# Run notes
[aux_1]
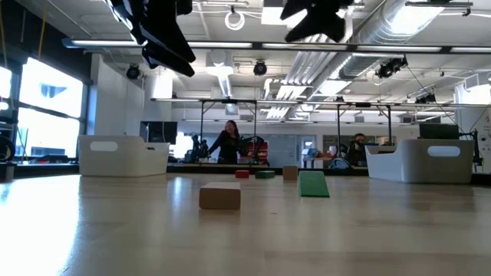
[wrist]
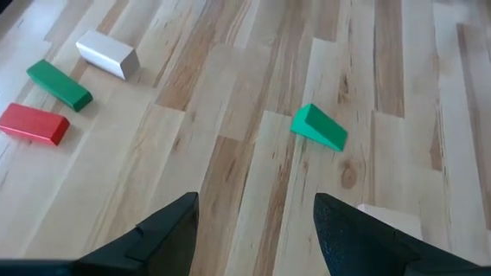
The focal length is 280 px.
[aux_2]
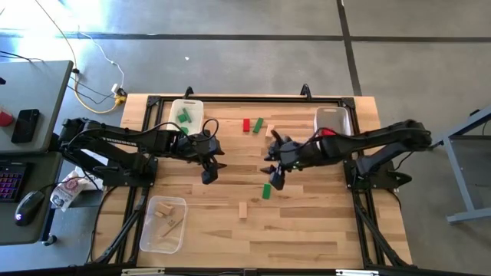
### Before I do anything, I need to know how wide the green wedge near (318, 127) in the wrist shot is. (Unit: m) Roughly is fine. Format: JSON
{"estimate_m": 0.03}

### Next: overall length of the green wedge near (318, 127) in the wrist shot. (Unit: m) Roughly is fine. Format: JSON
{"estimate_m": 0.07}

